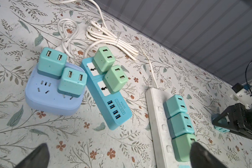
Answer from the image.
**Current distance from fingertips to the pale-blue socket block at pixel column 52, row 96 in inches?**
7.5

